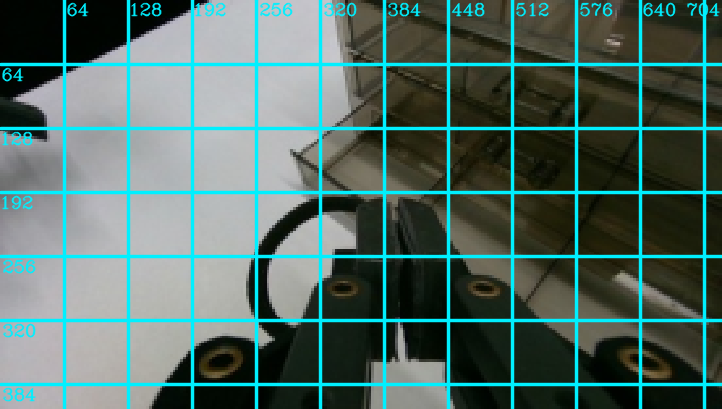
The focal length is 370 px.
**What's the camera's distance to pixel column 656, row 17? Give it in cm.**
The depth is 11.5 centimeters.

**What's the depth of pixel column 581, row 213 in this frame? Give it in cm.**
Roughly 17.5 centimeters.

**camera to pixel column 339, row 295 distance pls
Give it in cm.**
6.8 centimeters, roughly.

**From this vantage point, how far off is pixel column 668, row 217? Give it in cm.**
Around 14.4 centimeters.

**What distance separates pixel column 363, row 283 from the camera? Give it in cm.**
Somewhere near 7.2 centimeters.

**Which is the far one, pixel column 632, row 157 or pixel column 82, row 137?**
My answer is pixel column 82, row 137.

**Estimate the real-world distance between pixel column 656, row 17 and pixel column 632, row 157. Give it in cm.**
Looks like 4.8 centimeters.

